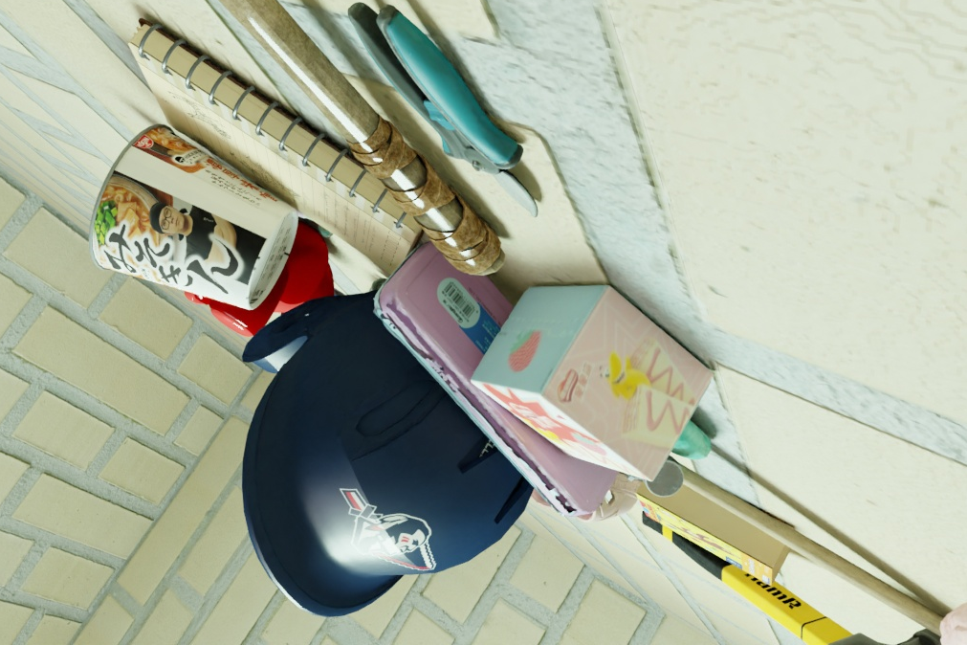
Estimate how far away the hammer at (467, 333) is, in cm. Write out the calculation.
Edges: (407, 269), (607, 483)
Physical size across the view ≈ 29.1 cm
Size in the image = √((607 - 407)² + (483 - 269)²) = 293 px
Focal length ≈ 880 px
Depth = focal length · physical size / size in the image = 880 · 29.1 / 293 = 87.4 cm
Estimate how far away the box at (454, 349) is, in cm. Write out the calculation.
Edges: (402, 264), (608, 491)
Physical size across the view ≈ 20.9 cm
Size in the image = √((608 - 402)² + (491 - 264)²) = 307 px
Depth = focal length · physical size / size in the image = 880 · 20.9 / 307 = 59.9 cm
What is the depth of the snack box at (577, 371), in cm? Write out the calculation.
Edges: (508, 316), (678, 440)
Physical size across the view ≈ 12.9 cm
Size in the image = √((678 - 508)² + (440 - 316)²) = 210 px
Depth = focal length · physical size / size in the image = 880 · 12.9 / 210 = 54.1 cm
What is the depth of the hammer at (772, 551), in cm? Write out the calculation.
Edges: (666, 465), (936, 627)
Physical size across the view ≈ 24.2 cm
Size in the image = √((936 - 666)² + (627 - 465)²) = 315 px
Depth = focal length · physical size / size in the image = 880 · 24.2 / 315 = 67.6 cm
